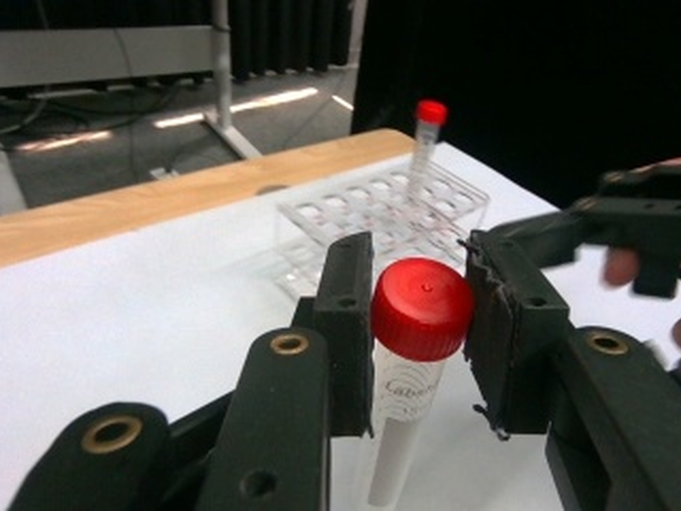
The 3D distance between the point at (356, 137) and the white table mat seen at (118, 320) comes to four hundred fourteen millimetres.
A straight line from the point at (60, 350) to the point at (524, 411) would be three hundred nine millimetres long.
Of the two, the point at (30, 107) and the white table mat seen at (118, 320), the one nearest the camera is the white table mat seen at (118, 320).
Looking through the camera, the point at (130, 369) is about two hundred ninety-eight millimetres away.
